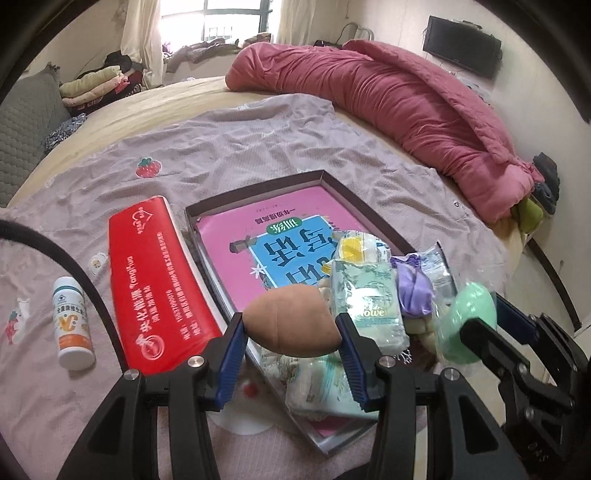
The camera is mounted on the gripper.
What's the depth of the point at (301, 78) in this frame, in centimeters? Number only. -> 70.5
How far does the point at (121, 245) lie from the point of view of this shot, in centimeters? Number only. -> 15.6
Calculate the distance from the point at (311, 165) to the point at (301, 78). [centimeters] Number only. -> 63.5
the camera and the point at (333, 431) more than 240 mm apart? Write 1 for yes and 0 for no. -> 0
